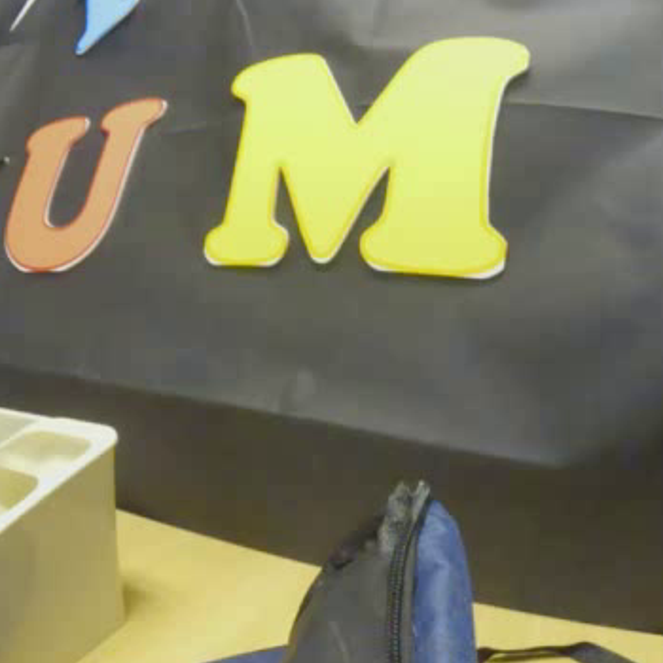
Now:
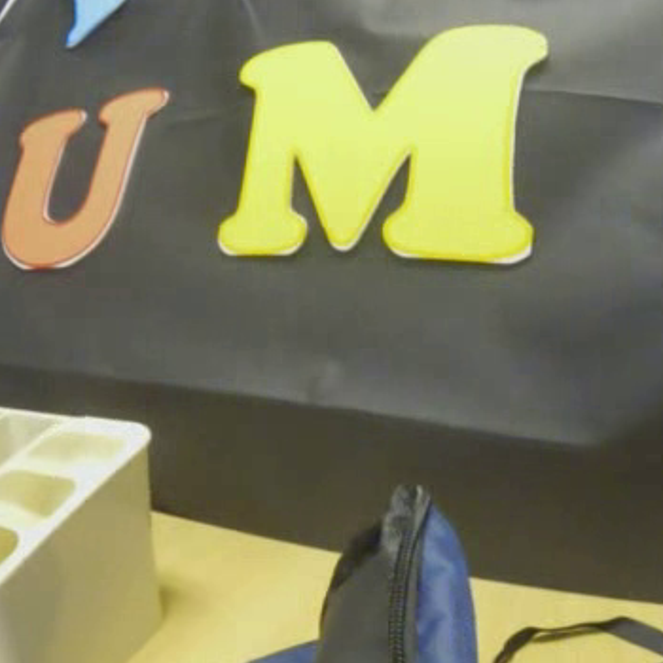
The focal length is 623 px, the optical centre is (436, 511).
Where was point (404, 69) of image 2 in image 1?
[388, 81]
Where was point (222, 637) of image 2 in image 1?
[183, 637]
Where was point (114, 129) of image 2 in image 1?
[115, 137]
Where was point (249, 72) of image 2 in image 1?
[240, 84]
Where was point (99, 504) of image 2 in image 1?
[61, 501]
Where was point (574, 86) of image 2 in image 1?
[556, 98]
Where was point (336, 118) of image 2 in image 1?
[320, 130]
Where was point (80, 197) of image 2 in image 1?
[79, 204]
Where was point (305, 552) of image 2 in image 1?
[271, 559]
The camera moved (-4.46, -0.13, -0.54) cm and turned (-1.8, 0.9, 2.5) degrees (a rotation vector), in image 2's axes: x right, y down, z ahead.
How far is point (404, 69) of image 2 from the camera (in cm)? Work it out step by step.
Match in image 1: (388, 81)
Lens distortion: too large to triangulate
Depth ≈ 49.2 cm
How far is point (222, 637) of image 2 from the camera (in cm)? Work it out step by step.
Match in image 1: (183, 637)
Lens distortion: too large to triangulate
Depth ≈ 50.8 cm
